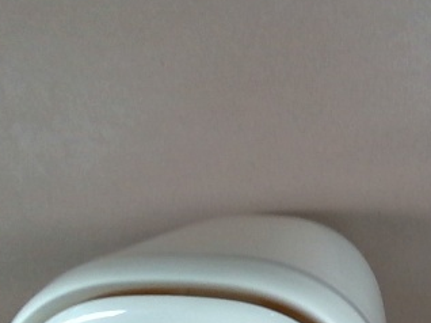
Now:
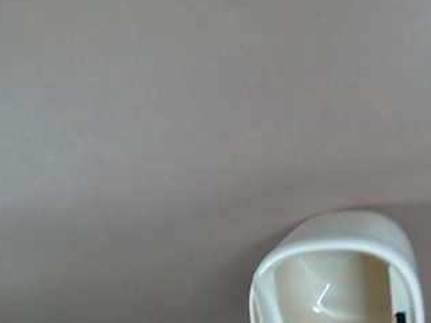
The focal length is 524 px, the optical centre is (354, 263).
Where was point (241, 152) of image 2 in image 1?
[85, 93]
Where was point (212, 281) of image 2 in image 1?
out of view
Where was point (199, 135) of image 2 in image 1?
[8, 51]
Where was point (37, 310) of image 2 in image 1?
out of view
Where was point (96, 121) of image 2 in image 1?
out of view
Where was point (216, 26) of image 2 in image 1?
out of view
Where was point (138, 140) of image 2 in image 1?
out of view
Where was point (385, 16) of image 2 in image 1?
out of view
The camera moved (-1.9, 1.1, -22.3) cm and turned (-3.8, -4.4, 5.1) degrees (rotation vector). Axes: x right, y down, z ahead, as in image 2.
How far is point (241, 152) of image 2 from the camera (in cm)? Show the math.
Match in image 1: (85, 93)
Lens distortion: small
With the camera's turn undone = (85, 93) rotated by (3.8, 4.4, -5.1) degrees = (114, 84)
Parallax in x = 114 − 241 = -127 px
Pixels from centre = 114 − 354 = -240 px
Depth = (focal length × move right − pixels from centre × move ahead) ÷ parallax = (524 × (-1.9) − (-240) × (-22.3)) ÷ (-127) = (-995.6 − 5352) ÷ (-127) = -6347.6 ÷ (-127) = 50.0 cm
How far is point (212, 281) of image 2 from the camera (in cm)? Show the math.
Match in image 1: out of view, so can't triangulate
Depth by eye ≈ 53.9 cm
